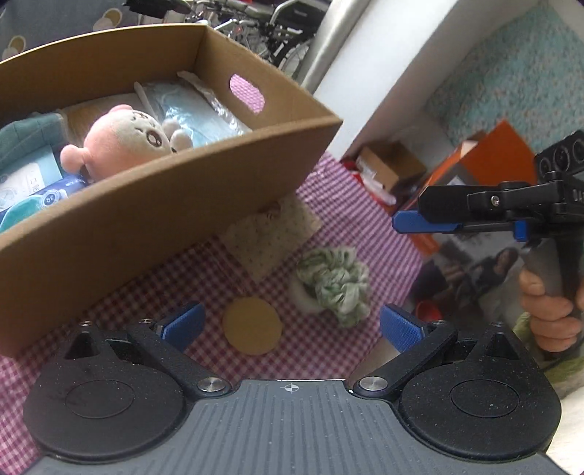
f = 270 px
| the dotted beige cloth breadth | 0.06 metres |
| true distance the pink checked tablecloth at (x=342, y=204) to the dotted beige cloth at (x=269, y=233) | 0.13 metres |
| spatial distance the green scrunchie at (x=332, y=284) to the orange box at (x=500, y=154) | 0.62 metres |
| sensor-to-dotted beige cloth distance | 0.28 metres |
| the cardboard box at (x=153, y=204) vs the pink checked tablecloth closest | the cardboard box |
